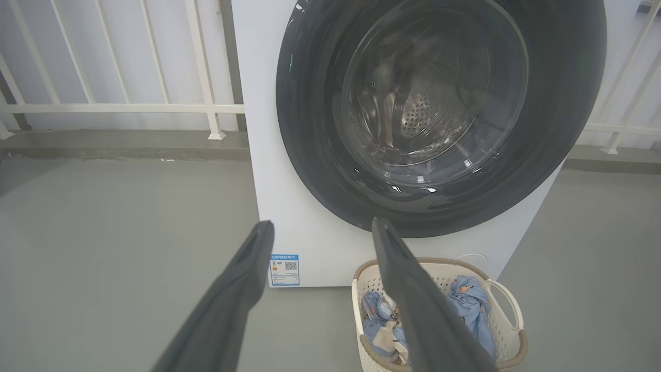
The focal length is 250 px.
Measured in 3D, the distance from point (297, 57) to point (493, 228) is 20.6 in.
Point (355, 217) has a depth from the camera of 18.2 in.
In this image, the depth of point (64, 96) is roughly 40.8 in.
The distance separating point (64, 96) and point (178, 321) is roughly 47.1 in.
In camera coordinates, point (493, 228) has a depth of 21.1 in.
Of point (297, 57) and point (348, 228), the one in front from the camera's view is point (297, 57).
